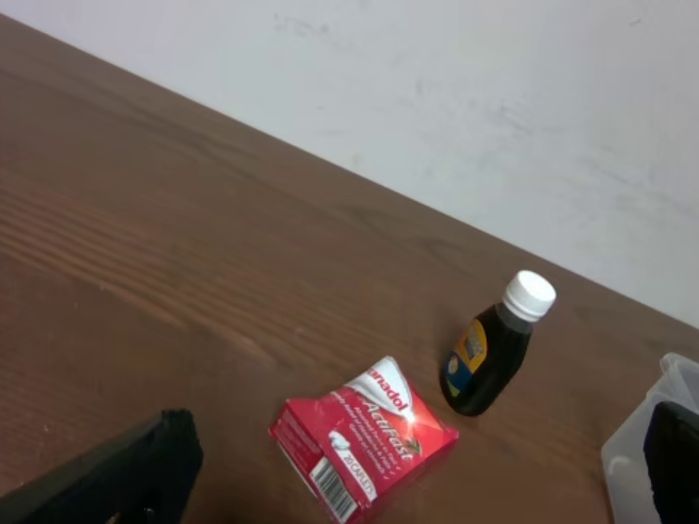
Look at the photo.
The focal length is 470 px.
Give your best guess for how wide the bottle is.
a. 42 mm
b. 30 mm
a
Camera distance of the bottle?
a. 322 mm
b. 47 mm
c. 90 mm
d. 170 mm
a
